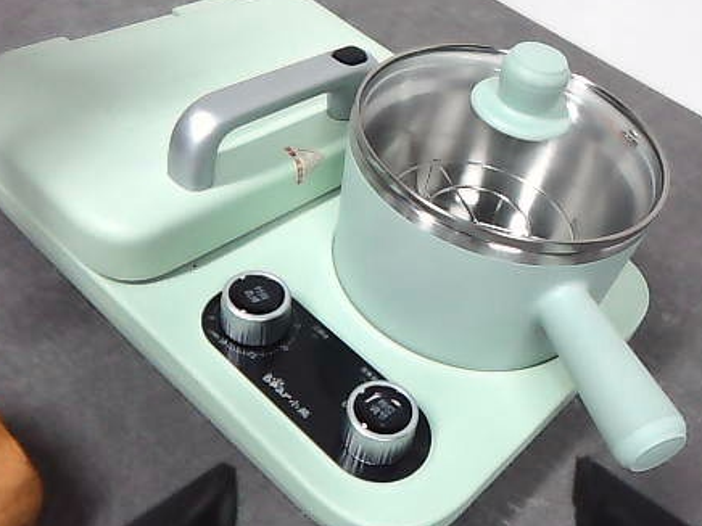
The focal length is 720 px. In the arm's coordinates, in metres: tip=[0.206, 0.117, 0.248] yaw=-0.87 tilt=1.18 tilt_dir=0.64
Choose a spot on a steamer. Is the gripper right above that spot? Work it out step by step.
Steamer: at (440, 272)
Going straight down, the gripper lands: below the picture
Gap right in the picture ≈ 0.031 m
Gap up in the picture ≈ 0.179 m
Picture right, in the arm's axes = (cos(yaw), sin(yaw)) = (cos(-0.87), sin(-0.87)) = (0.645, -0.764)
Picture up, in the arm's axes = (-sin(yaw), cos(yaw)) = (0.764, 0.645)
Move = gap right · picture right + gap up · picture up = 0.031 · (0.645, -0.764) + 0.179 · (0.764, 0.645) = (0.157, 0.092) m
New position = tip + move = (0.206, 0.117) + (0.157, 0.092) = (0.363, 0.209) m
Length of the move = √(0.157² + 0.092²) = 0.182 m
Lined up (within 0.02 m)? 0.182 ≥ 0.02, so no
